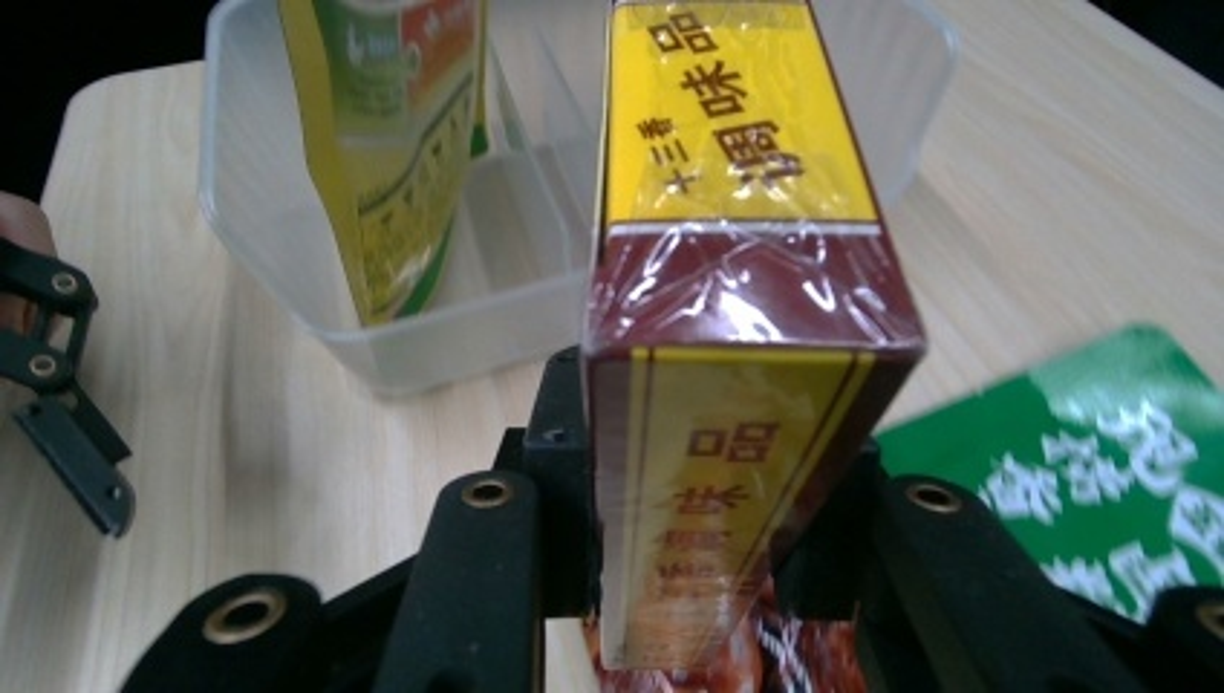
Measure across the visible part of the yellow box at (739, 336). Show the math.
Actual size ≈ 2.5 cm
Endpoints: (584, 336), (925, 336)
Size in the image = 925 − 584 = 341 px
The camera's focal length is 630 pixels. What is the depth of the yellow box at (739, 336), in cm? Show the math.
Depth = focal length × actual size / size in the image = 630 × 2.5 / 341 = 4.6 cm
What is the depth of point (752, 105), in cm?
6.1
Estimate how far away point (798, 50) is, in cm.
6.6
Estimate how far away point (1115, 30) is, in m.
0.374
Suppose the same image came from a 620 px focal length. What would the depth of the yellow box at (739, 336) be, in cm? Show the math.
Depth = focal length × actual size / size in the image = 620 × 2.5 / 341 = 4.5 cm
